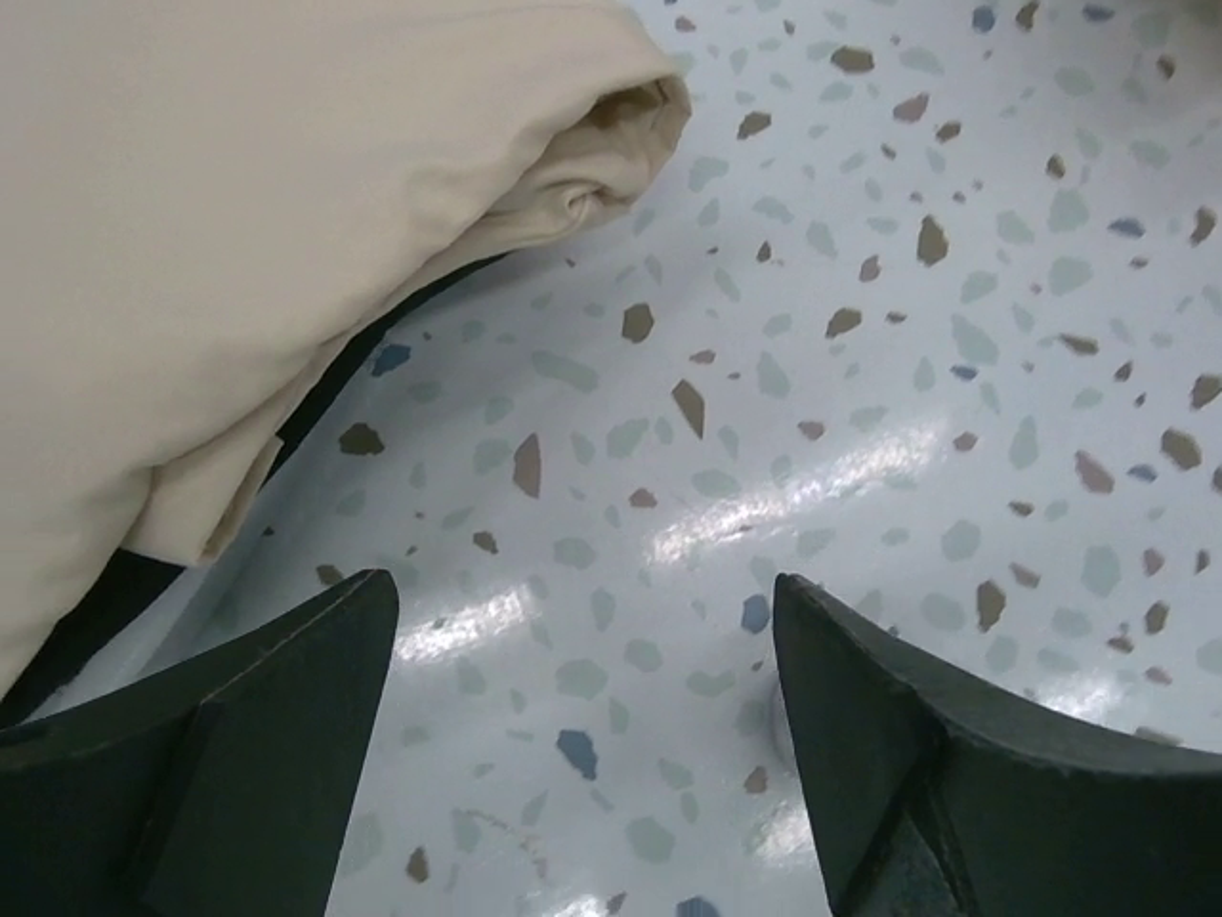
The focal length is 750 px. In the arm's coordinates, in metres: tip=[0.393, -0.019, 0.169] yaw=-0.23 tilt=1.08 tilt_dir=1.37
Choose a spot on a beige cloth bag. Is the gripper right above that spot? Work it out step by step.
Beige cloth bag: at (231, 230)
Spot straight below the gripper: (618, 618)
Offset right in the picture ≈ -0.087 m
Offset up in the picture ≈ 0.084 m
Picture right, in the arm's axes = (cos(yaw), sin(yaw)) = (cos(-0.23), sin(-0.23)) = (0.974, -0.228)
Picture up, in the arm's axes = (-sin(yaw), cos(yaw)) = (0.228, 0.974)
Move = offset right × picture right + offset up × picture up = -0.087 × (0.974, -0.228) + 0.084 × (0.228, 0.974) = (-0.066, 0.102) m
New position = tip + move = (0.393, -0.019) + (-0.066, 0.102) = (0.327, 0.083) m
Length of the move = √((-0.066)² + 0.102²) = 0.121 m
Lined up (within 0.02 m)? 0.121 ≥ 0.02, so no
